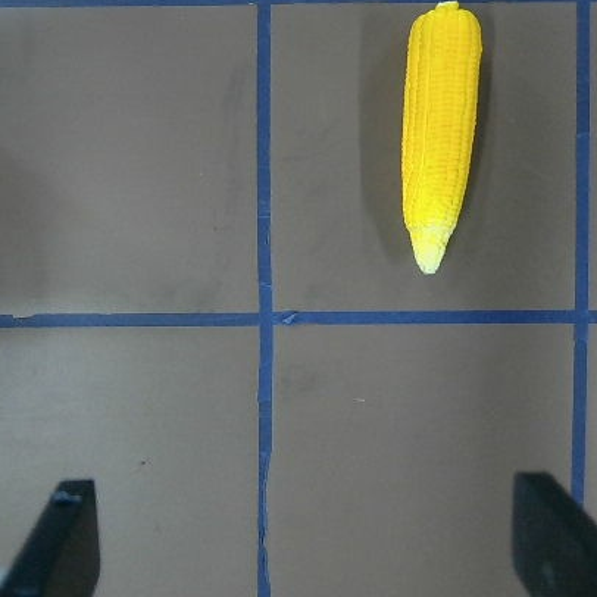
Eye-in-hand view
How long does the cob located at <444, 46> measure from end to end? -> It comes to about 0.187 metres.
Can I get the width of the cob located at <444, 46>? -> About 0.046 metres, judging by the image.
